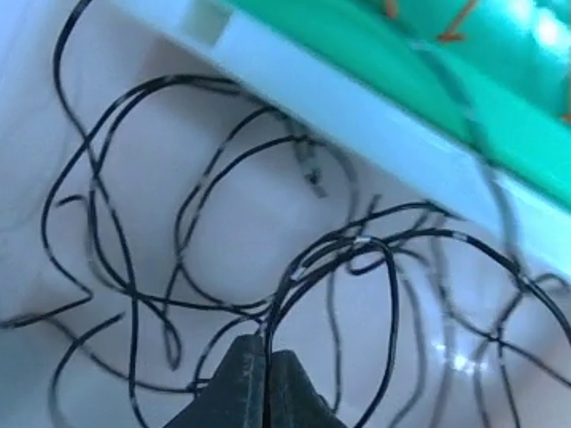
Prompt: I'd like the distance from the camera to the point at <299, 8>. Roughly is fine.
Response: 11 cm

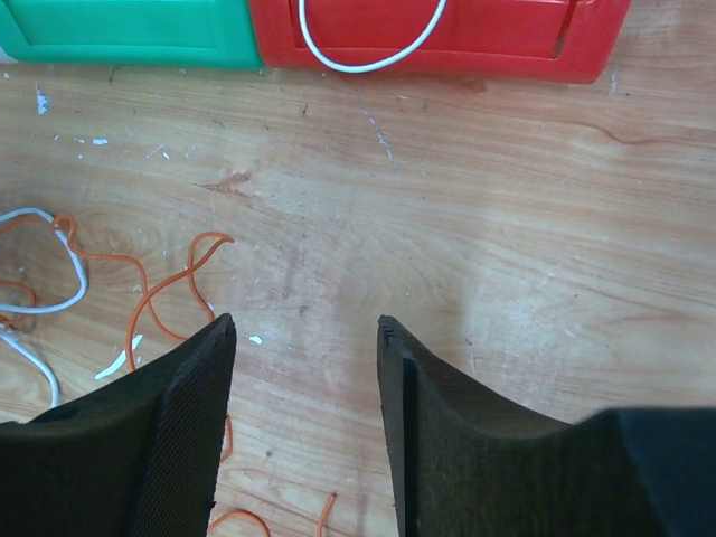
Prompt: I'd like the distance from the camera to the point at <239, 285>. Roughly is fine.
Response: 21 cm

